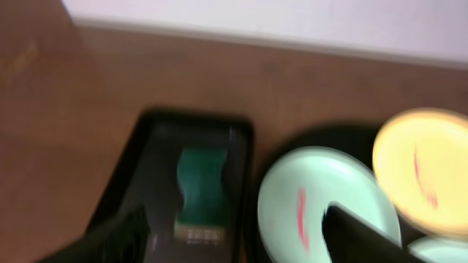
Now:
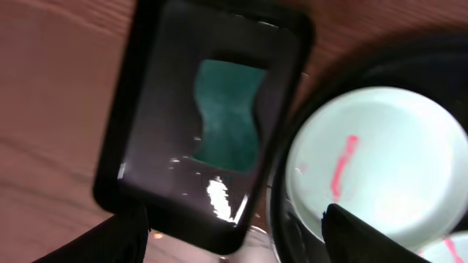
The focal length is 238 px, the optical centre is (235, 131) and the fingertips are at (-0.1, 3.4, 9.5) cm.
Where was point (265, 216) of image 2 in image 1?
out of view
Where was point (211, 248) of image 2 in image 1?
out of view
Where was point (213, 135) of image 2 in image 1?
[193, 201]
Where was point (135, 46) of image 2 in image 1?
[132, 148]
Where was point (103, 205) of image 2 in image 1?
out of view
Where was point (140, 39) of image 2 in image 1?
[135, 145]
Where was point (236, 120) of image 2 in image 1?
[211, 185]
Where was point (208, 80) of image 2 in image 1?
[186, 163]
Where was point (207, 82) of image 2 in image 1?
[186, 165]
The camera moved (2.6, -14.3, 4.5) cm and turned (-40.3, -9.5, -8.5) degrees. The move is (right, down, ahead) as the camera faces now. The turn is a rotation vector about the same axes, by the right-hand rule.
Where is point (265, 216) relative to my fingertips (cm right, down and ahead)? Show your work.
Same point in image 1: out of view, so can't triangulate
Depth ~ 29.4 cm
Right of the camera = (x - centre x) * depth / focal length = (265 - 235) * 29.4 / 238 = 3.7 cm
Down from the camera = (y - centre y) * depth / focal length = (216 - 131) * 29.4 / 238 = 10.5 cm
From the fingertips = (right, down, depth) - fingertips = (3.7, 10.5, 29.4) - (-0.1, 3.4, 9.5) = (3.8, 7.1, 19.9) cm
Between the fingers? no
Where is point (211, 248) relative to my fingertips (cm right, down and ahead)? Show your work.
Same point in image 1: out of view, so can't triangulate
Depth ~ 27.2 cm
Right of the camera = (x - centre x) * depth / focal length = (211 - 235) * 27.2 / 238 = -2.7 cm
Down from the camera = (y - centre y) * depth / focal length = (248 - 131) * 27.2 / 238 = 13.4 cm
From the fingertips = (right, down, depth) - fingertips = (-2.7, 13.4, 27.2) - (-0.1, 3.4, 9.5) = (-2.6, 10.0, 17.7) cm
Between the fingers? no
